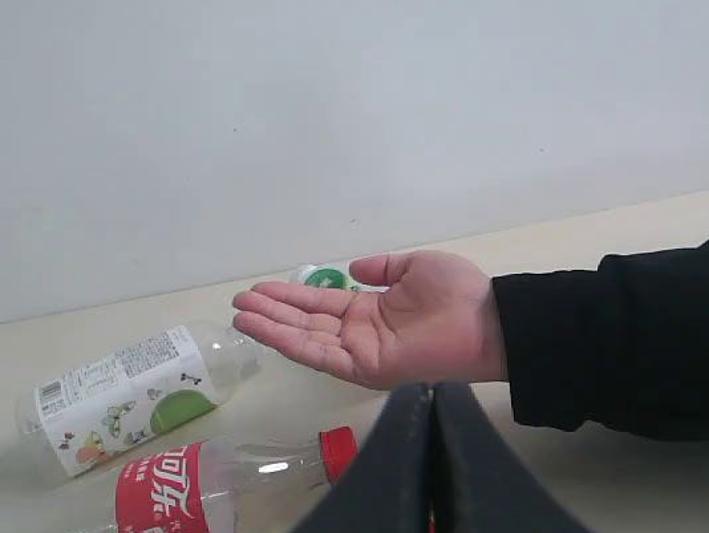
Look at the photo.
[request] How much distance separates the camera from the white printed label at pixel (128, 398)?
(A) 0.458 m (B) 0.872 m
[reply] (A)
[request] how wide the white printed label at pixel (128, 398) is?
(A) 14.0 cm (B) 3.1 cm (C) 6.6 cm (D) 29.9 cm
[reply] (C)
